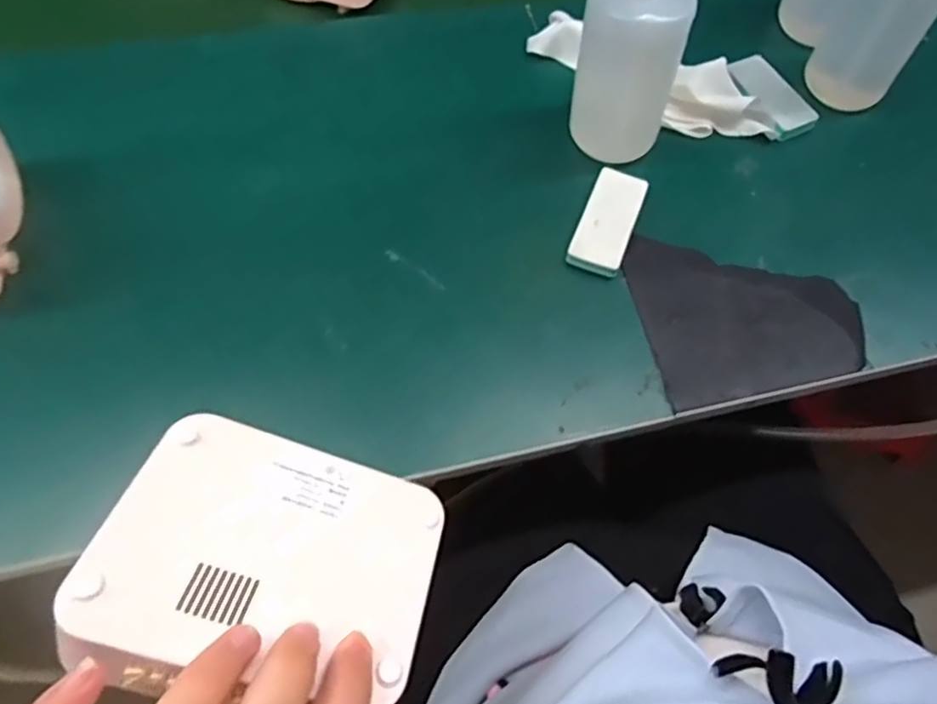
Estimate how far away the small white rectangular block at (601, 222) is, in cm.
51.2
